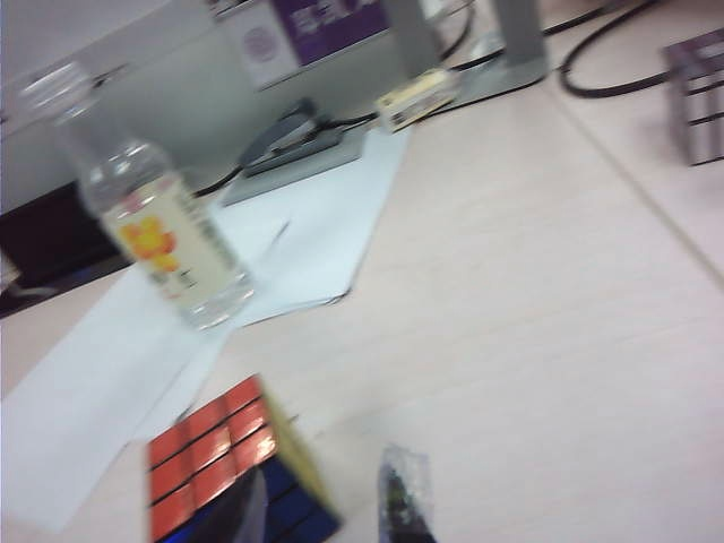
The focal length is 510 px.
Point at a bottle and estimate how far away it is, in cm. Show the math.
Position in the image: (134, 191)
Edges: (50, 74), (224, 319)
Size in the image = sqrt((224 - 50)^2 + (319 - 74)^2) = 301 px
Physical size ≈ 19.9 cm
Distance = focal length * physical size / size in the image = 510 * 19.9 / 301 = 33.7 cm
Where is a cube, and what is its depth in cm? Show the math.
Position in the image: (695, 61)
Edges: (694, 39), (694, 164)
Size in the image = 164 - 39 = 125 px
Physical size ≈ 7.7 cm
Distance = focal length * physical size / size in the image = 510 * 7.7 / 125 = 31.4 cm
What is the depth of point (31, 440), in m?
0.391
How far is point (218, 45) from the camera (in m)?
0.591
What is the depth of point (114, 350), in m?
0.448
